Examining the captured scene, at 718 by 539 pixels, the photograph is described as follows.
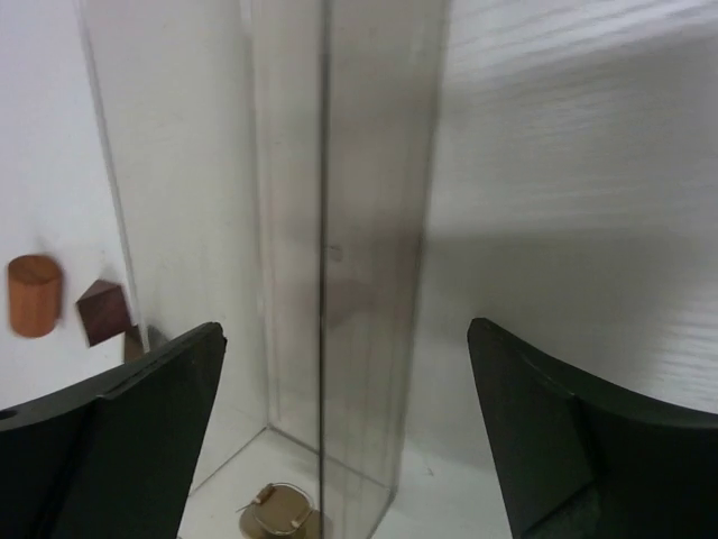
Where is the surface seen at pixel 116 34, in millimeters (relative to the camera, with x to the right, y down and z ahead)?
(-106, -103, 190)

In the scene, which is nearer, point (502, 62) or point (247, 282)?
point (502, 62)

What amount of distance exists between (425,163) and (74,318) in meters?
0.291

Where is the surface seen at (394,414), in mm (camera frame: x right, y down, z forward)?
(14, 59, 184)

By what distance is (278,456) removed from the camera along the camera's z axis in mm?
237

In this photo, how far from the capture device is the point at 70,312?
1.024ft

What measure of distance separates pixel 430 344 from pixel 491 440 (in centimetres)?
4.5

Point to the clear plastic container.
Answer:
(359, 224)

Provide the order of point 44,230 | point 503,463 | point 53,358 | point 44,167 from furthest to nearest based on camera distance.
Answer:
point 53,358
point 44,230
point 44,167
point 503,463

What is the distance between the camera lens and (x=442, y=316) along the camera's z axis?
15.6 cm

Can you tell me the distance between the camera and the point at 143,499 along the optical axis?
3.71 inches

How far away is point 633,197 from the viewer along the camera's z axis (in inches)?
4.49

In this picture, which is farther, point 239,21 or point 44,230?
point 44,230

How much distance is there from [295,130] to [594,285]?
11.1 cm

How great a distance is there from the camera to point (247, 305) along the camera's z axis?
208mm

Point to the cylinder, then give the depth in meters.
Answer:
(35, 294), 0.298 meters

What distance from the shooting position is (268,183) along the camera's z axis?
175 millimetres

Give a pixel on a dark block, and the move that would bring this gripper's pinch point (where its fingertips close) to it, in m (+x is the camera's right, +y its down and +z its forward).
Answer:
(102, 312), offset (-0.151, 0.005, 0.117)

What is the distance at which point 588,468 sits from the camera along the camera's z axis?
0.071 meters

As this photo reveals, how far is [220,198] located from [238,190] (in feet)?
0.041
